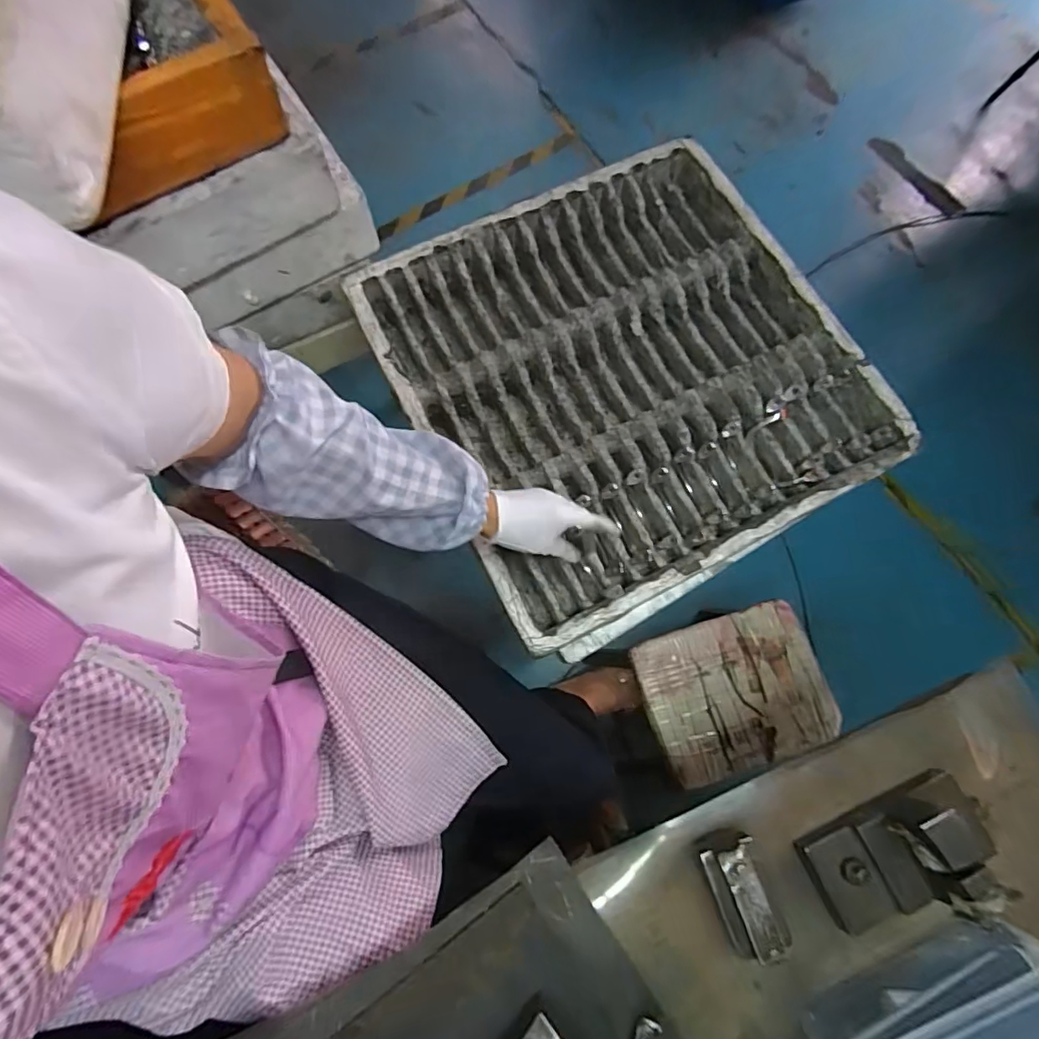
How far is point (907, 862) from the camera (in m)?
0.35
